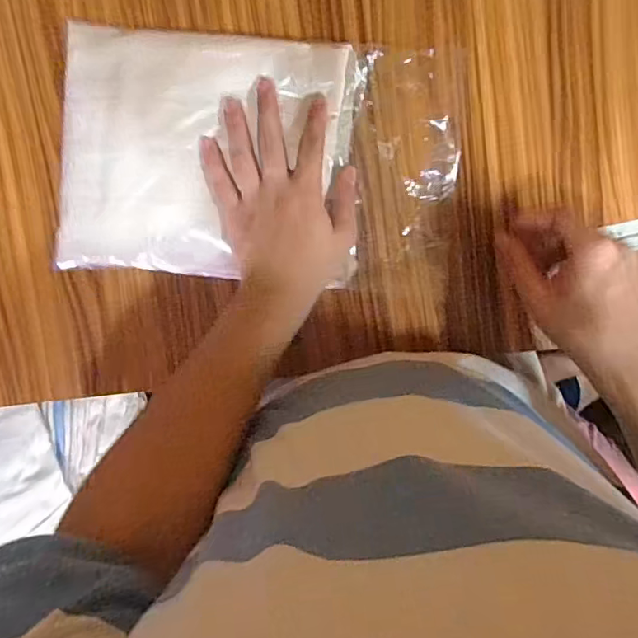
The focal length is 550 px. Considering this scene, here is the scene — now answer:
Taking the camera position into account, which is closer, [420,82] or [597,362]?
[597,362]

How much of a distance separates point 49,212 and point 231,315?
0.211 metres

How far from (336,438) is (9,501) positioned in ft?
2.051

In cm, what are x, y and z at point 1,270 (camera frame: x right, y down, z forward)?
(-29.9, -4.7, 51.6)

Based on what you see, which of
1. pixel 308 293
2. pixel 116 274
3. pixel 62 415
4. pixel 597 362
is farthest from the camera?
pixel 62 415

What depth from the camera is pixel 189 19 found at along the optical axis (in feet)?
1.546

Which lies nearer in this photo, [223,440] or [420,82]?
[223,440]

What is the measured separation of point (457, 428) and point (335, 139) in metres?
0.275

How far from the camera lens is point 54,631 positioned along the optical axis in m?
0.274

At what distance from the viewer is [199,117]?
464mm

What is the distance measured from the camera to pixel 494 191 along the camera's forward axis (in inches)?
19.41

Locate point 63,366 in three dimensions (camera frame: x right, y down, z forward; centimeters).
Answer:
(-24.4, 4.3, 53.2)

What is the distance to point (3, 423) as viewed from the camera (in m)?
0.802

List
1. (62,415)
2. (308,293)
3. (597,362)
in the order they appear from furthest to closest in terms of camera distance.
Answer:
(62,415) > (308,293) > (597,362)

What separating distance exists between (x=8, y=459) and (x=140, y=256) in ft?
1.591

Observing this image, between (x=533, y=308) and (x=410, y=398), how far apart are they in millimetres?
130

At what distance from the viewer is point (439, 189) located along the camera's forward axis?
1.614 ft

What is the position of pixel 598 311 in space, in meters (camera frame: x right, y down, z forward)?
(0.199, -0.007, 0.396)

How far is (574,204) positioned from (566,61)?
125 mm

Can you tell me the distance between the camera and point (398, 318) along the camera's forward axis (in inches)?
20.40

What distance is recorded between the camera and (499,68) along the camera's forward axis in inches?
18.66

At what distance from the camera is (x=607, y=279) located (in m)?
0.393

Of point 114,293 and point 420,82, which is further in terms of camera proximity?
point 114,293
